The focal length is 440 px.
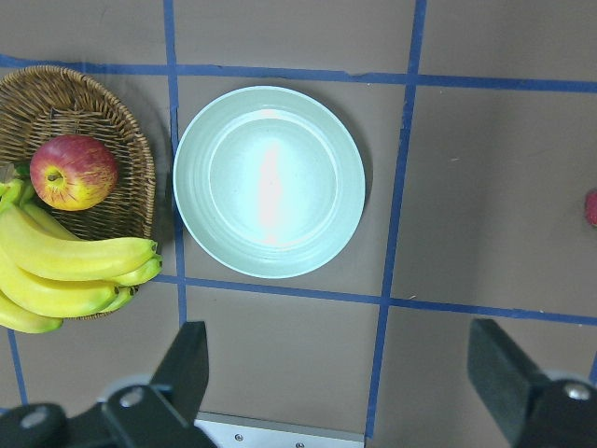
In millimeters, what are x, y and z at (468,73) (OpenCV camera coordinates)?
(151, -139, 405)

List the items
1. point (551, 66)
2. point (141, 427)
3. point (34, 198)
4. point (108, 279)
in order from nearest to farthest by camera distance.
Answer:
point (141, 427)
point (551, 66)
point (108, 279)
point (34, 198)

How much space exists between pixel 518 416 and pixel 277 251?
14.85 inches

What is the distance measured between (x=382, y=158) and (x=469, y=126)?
8.7 centimetres

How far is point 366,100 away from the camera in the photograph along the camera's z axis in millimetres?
425

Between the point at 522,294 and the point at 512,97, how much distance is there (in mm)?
206

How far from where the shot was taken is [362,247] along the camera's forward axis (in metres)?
0.472

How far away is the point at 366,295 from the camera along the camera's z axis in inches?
19.26

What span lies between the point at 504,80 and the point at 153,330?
18.82 inches

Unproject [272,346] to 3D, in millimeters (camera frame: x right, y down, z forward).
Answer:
(-40, 150, 526)

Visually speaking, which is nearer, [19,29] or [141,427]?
[141,427]

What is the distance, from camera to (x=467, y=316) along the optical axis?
0.482m

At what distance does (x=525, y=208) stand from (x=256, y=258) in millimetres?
283

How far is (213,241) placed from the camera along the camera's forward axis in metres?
0.472

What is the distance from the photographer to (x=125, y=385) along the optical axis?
1.883ft

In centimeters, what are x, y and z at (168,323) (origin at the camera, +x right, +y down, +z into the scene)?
(-16.8, 12.4, 53.5)

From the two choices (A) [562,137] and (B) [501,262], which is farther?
(B) [501,262]

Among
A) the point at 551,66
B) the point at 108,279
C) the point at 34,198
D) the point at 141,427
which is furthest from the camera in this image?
the point at 34,198

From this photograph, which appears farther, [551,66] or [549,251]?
[549,251]

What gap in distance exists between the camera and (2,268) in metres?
0.434

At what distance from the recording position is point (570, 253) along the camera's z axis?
44.6cm

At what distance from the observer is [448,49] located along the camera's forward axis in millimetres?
402

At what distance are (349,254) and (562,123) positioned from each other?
0.242m
